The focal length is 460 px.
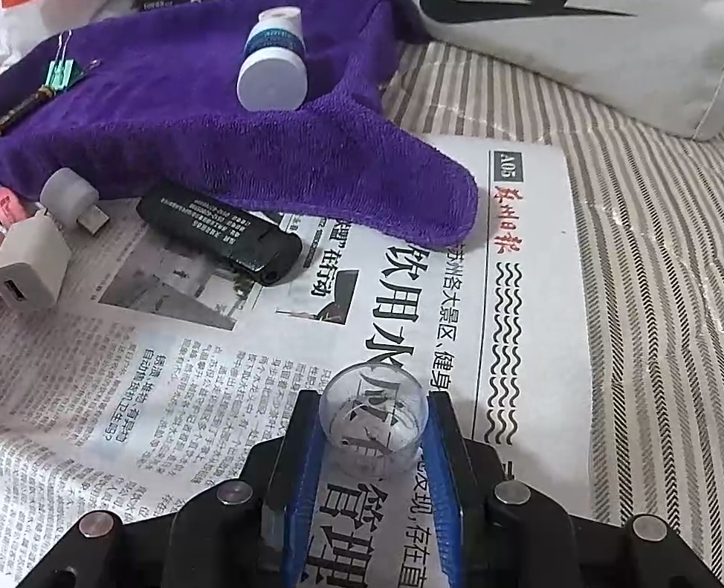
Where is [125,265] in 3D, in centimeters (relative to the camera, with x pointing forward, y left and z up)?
(16.9, 9.6, 1.1)

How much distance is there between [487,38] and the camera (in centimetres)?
26.3

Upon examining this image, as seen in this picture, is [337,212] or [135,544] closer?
[135,544]

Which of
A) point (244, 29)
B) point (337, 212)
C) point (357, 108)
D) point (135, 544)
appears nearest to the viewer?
point (135, 544)

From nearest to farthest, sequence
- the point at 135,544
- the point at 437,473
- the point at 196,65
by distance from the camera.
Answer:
the point at 135,544 → the point at 437,473 → the point at 196,65

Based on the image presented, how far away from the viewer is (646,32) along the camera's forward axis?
19.2 cm

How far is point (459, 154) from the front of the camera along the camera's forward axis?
0.639 ft

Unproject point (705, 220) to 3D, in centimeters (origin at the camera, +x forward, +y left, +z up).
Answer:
(17.7, -16.9, 3.6)

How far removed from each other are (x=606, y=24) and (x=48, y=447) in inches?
12.94

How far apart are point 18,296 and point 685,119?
1.192 feet

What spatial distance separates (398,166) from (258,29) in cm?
15.4

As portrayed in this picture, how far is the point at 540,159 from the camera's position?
0.19 m

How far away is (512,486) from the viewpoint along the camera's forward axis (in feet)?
0.25

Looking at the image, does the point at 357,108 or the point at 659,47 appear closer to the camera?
the point at 357,108

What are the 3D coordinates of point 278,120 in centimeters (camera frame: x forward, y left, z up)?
(16.0, 3.1, 6.4)

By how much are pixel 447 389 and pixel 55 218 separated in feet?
0.59

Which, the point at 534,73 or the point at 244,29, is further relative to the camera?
the point at 244,29

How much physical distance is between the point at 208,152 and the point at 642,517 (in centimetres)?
18.3

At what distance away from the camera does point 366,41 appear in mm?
217

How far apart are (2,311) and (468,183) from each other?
7.90 inches

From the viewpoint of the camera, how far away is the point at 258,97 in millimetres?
212

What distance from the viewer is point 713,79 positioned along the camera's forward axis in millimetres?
186

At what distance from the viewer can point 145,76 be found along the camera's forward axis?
0.921 ft
